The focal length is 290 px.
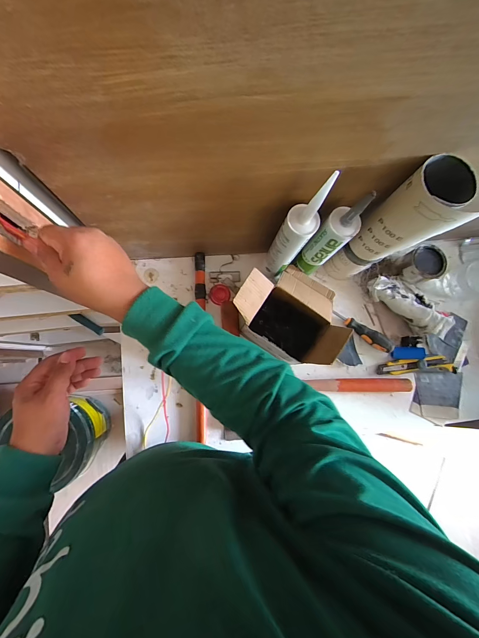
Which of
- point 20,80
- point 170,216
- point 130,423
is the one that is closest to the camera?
point 20,80

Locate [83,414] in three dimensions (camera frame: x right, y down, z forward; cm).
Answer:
(-54.2, 33.3, 101.3)

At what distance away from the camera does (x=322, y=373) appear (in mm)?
599

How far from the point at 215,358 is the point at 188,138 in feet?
0.746

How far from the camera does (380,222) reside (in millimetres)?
434

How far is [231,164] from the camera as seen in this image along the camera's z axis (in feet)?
1.099

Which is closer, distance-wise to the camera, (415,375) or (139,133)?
(139,133)

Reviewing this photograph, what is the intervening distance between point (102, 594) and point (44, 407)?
208 mm

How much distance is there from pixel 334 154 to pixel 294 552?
1.263 ft

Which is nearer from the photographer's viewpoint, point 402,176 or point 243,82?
point 243,82

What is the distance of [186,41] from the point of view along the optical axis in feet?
0.661

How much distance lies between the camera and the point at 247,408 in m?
0.315

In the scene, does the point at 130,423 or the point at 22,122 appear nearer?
the point at 22,122

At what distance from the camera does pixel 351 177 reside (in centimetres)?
39.7

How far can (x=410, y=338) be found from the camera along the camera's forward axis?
0.600m

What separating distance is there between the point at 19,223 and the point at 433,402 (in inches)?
30.75

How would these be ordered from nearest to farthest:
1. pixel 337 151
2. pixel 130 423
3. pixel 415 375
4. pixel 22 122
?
pixel 22 122, pixel 337 151, pixel 130 423, pixel 415 375

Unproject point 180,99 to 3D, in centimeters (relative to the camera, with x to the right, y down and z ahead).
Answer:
(-5.0, -18.4, 24.5)

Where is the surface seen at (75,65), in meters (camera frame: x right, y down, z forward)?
(-0.118, -0.183, 0.211)

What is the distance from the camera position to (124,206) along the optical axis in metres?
0.405

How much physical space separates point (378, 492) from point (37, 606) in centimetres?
26.9

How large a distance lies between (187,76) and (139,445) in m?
0.554

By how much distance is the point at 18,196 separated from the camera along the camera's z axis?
33.9 centimetres
